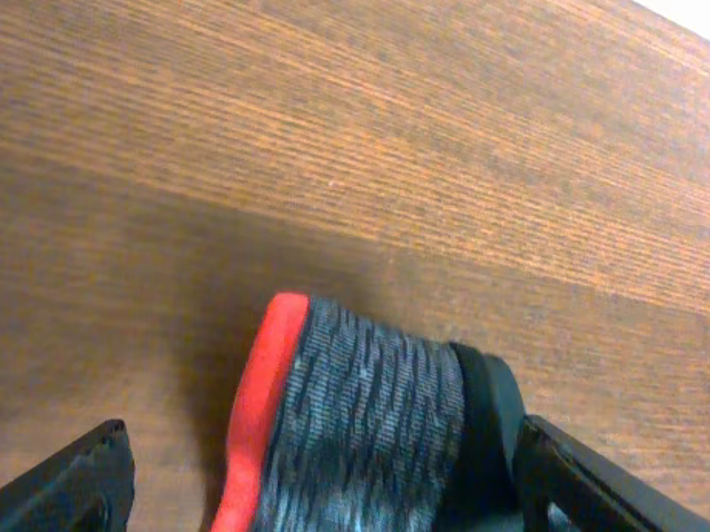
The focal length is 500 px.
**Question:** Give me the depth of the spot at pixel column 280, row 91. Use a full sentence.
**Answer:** Along the camera's viewing axis, the spot at pixel column 280, row 91 is 6.3 in out.

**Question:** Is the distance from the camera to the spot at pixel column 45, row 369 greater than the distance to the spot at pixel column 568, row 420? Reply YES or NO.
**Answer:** NO

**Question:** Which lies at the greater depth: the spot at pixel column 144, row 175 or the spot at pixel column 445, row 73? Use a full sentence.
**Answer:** Of the pair the spot at pixel column 144, row 175 and the spot at pixel column 445, row 73, the one farther out is the spot at pixel column 445, row 73.

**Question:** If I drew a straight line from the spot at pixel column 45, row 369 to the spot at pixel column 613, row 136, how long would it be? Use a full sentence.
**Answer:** The spot at pixel column 613, row 136 lies at a distance from the spot at pixel column 45, row 369 of about 9.1 in.

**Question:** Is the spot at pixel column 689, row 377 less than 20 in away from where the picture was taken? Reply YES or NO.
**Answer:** YES

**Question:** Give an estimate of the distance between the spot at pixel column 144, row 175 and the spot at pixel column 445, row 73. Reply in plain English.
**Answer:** Straight-line distance, the spot at pixel column 144, row 175 to the spot at pixel column 445, row 73: 4.6 in.

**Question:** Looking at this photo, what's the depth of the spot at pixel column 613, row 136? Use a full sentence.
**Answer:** In this image, the depth of the spot at pixel column 613, row 136 is roughly 8.9 in.

